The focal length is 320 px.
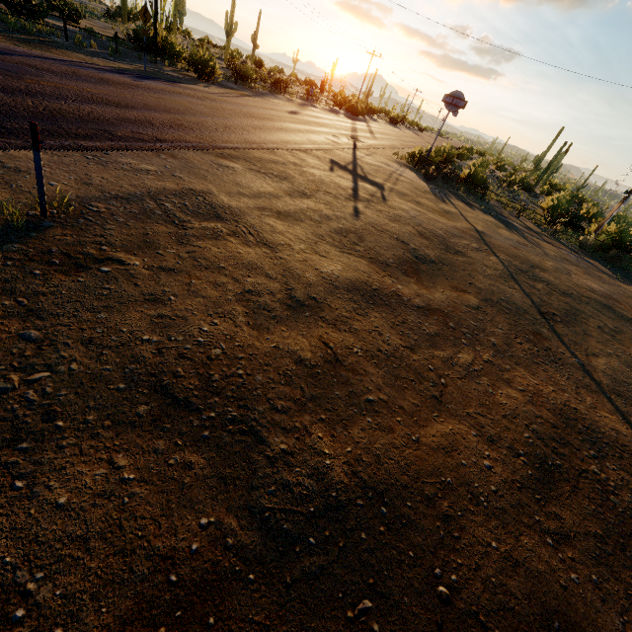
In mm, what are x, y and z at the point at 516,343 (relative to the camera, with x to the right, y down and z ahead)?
(4119, 557, 6477)

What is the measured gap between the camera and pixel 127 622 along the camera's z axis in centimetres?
179

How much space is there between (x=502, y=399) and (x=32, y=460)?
216 inches

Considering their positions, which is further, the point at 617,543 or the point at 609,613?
the point at 617,543

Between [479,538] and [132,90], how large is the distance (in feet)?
50.4

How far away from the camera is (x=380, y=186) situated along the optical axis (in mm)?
13266

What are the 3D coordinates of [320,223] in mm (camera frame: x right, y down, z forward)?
(105, -2181, 7465)

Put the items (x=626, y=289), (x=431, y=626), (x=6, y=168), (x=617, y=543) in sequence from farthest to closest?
(x=626, y=289) > (x=6, y=168) > (x=617, y=543) > (x=431, y=626)

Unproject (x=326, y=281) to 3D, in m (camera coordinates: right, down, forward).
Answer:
(0.18, -0.58, 5.41)

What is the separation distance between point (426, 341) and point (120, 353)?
14.4ft

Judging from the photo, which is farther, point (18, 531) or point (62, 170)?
point (62, 170)

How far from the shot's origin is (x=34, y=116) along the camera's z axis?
20.9 feet

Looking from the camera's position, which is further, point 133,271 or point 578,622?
point 133,271

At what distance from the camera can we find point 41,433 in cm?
231

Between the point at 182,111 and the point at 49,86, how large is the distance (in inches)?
153

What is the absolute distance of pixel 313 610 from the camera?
215cm

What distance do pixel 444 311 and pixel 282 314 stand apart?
376 cm

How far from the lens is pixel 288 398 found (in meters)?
3.31

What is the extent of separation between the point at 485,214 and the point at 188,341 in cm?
1809

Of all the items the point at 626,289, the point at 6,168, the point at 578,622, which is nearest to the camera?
the point at 578,622

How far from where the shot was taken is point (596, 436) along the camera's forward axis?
4926 millimetres

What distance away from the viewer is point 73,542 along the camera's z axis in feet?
6.37

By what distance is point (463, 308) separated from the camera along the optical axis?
689 cm
